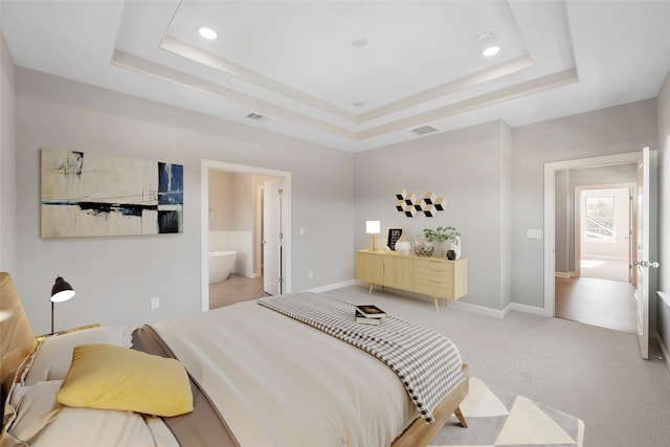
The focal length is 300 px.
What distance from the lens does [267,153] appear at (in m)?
4.37

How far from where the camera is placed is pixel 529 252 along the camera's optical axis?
4047 mm

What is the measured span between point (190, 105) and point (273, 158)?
134cm

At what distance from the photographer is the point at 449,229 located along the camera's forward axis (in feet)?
14.5

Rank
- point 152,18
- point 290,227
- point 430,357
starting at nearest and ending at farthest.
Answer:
point 430,357 < point 152,18 < point 290,227

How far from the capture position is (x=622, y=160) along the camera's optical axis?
3383 mm

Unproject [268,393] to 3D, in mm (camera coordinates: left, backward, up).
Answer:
(271, -1205, -691)

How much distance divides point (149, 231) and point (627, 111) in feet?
18.1

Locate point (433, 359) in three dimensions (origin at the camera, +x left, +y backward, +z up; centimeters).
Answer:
(-55, -163, -75)

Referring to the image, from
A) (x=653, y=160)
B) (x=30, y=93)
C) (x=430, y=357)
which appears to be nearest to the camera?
(x=430, y=357)

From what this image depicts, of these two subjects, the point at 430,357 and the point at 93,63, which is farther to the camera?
the point at 93,63

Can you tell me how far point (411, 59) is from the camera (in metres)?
2.82

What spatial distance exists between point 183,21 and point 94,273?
2.49 m

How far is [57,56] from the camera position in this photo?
2.42 meters

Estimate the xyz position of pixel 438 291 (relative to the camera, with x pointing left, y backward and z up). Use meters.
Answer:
(-1.44, -4.13, -0.95)

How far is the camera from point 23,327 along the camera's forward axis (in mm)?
1489

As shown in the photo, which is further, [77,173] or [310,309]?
[77,173]

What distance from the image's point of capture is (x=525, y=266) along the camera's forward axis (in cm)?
409

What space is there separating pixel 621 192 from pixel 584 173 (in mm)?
3473

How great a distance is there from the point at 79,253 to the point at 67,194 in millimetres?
578

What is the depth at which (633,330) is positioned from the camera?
338 centimetres

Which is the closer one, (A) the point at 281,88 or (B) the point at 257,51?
(B) the point at 257,51

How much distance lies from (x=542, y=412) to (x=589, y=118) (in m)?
3.44
